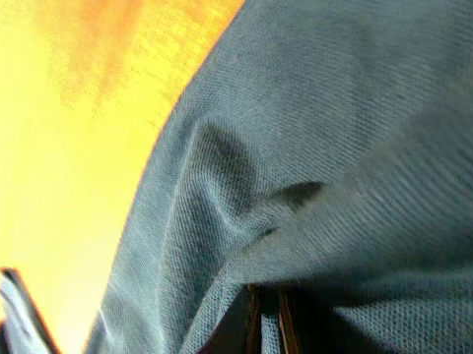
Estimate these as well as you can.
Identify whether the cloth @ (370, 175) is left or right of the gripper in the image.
right
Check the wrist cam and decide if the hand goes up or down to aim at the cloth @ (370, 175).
up
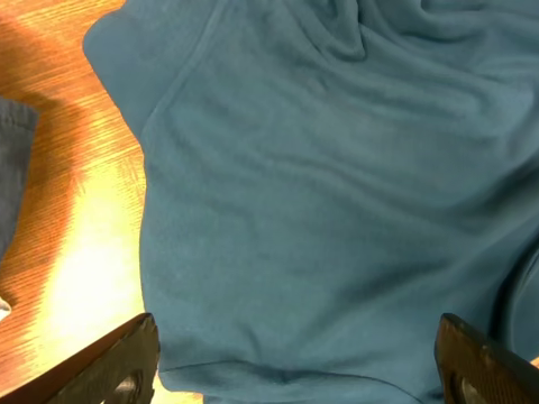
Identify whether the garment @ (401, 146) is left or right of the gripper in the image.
right
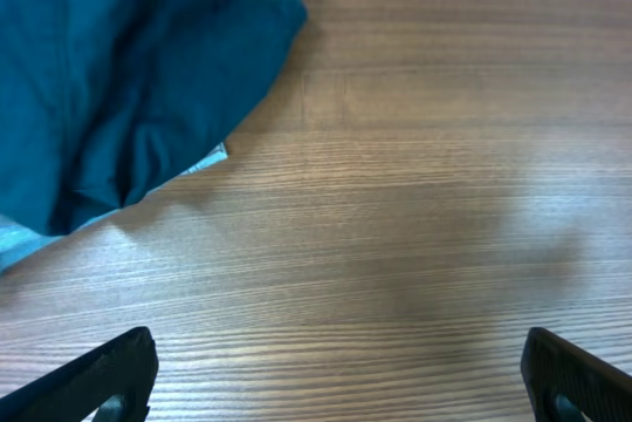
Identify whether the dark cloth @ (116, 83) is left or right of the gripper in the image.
left
